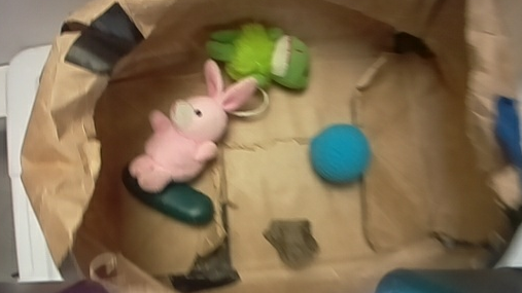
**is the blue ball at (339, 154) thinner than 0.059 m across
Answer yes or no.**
yes

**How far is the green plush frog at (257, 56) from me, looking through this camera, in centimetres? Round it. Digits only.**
24

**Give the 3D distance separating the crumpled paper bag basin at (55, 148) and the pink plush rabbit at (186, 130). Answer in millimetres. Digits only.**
86

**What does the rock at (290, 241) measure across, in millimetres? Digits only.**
31

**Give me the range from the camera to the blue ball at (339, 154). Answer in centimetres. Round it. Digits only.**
22

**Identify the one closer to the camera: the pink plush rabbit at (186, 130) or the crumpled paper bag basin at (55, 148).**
crumpled paper bag basin

